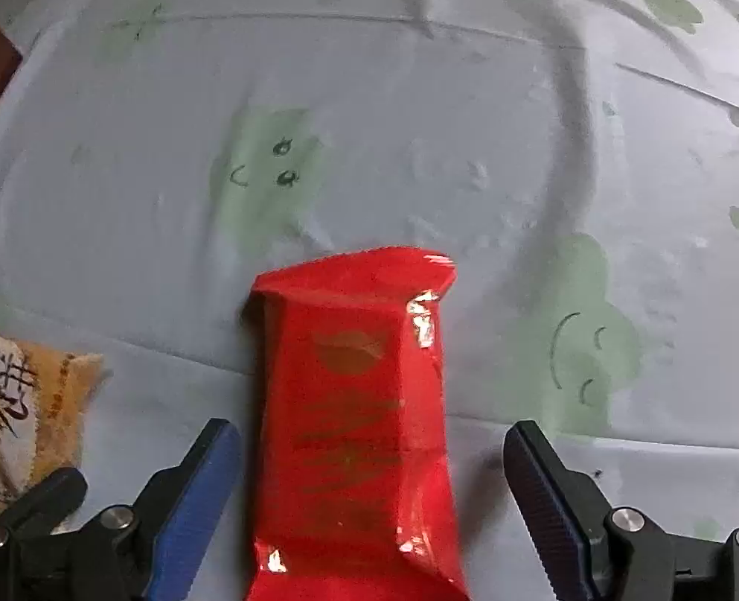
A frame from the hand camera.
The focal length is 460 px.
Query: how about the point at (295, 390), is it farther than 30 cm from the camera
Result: nope
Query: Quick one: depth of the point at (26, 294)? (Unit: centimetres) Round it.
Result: Roughly 15 cm.
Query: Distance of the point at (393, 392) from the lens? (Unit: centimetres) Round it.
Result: It's 12 cm away.
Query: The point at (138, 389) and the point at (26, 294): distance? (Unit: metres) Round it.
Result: About 0.07 m apart.
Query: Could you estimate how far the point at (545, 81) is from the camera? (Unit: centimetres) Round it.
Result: It's roughly 17 cm from the lens.
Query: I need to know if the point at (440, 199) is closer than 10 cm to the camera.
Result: nope
